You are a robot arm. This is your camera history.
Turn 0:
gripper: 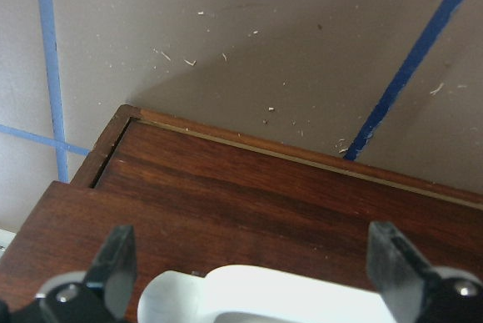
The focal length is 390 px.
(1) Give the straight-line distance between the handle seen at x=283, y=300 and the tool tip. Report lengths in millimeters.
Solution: The distance from the fingertips to the handle seen at x=283, y=300 is 51 mm.
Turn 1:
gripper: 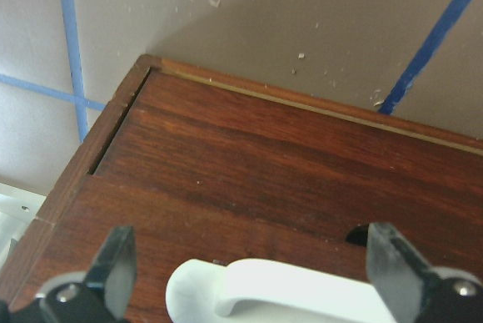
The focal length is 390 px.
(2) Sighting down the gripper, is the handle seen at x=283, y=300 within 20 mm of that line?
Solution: no
